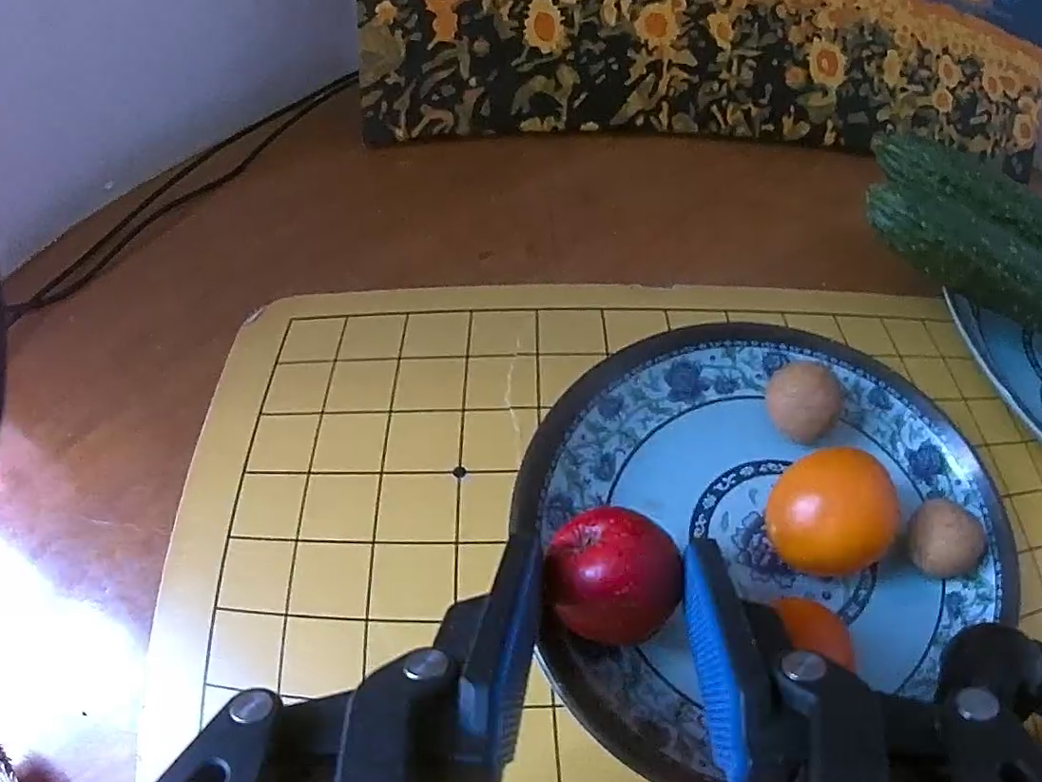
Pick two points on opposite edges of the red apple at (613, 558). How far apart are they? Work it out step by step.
Actual span ~ 3.1 cm
Edges: (613, 506), (613, 646)
Span in pixels = 646 - 506 = 140 px
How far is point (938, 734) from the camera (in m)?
0.06
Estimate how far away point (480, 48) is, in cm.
26.6
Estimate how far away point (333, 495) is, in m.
0.15
